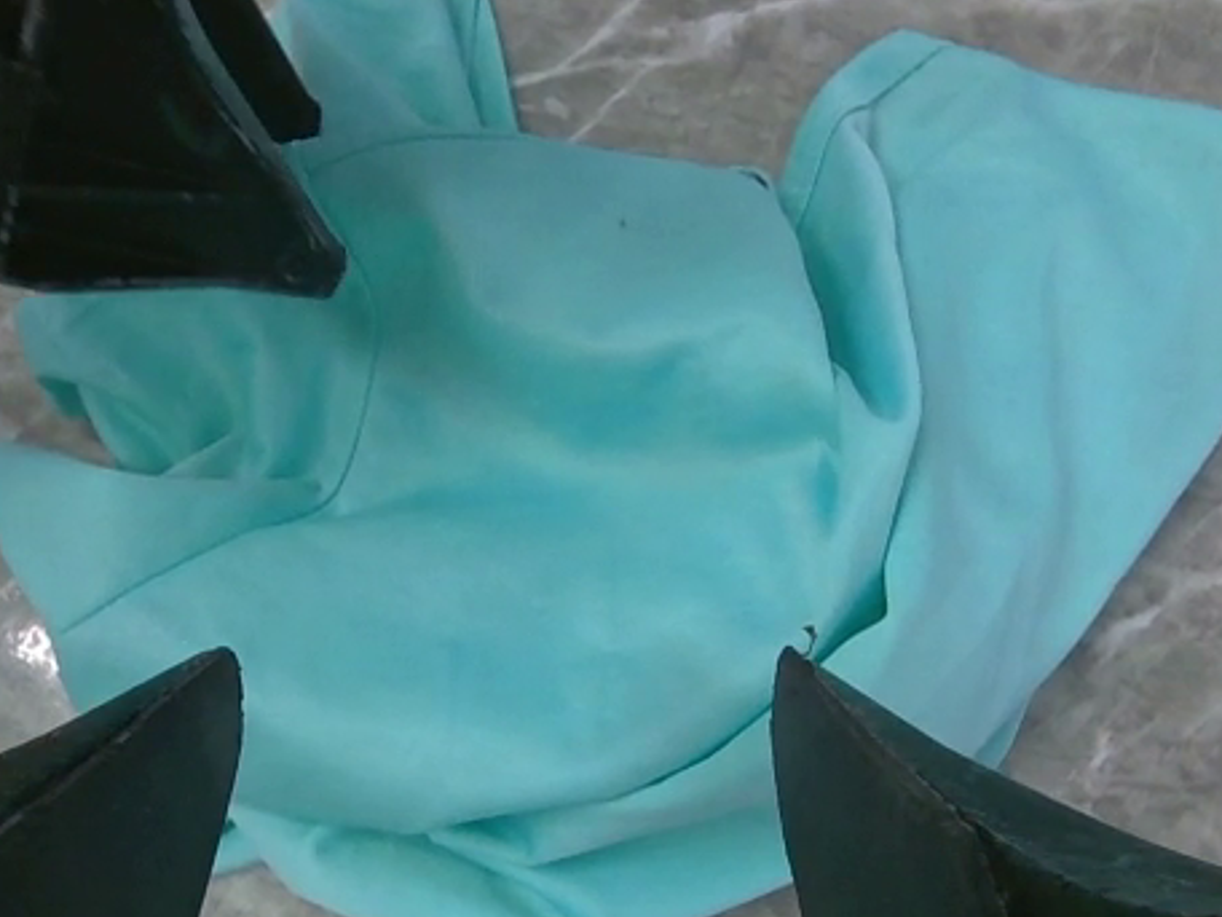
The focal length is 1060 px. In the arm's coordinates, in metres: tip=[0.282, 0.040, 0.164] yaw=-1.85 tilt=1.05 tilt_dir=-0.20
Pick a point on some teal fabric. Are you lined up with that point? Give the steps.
Teal fabric: at (620, 419)
Going straight down, the gripper lands at: (577, 700)
Offset right in the image ≈ 0.010 m
Offset up in the image ≈ 0.071 m
Image right, in the arm's axes = (cos(yaw), sin(yaw)) = (cos(-1.85), sin(-1.85)) = (-0.276, -0.961)
Image up, in the arm's axes = (-sin(yaw), cos(yaw)) = (0.961, -0.276)
Move = offset right × image right + offset up × image up = 0.010 × (-0.276, -0.961) + 0.071 × (0.961, -0.276) = (0.065, -0.029) m
Target = tip + move = (0.282, 0.040) + (0.065, -0.029) = (0.347, 0.011) m
Length of the move = √(0.065² + (-0.029)²) = 0.071 m
Lined up (within 0.02 m)? 0.071 ≥ 0.02, so no
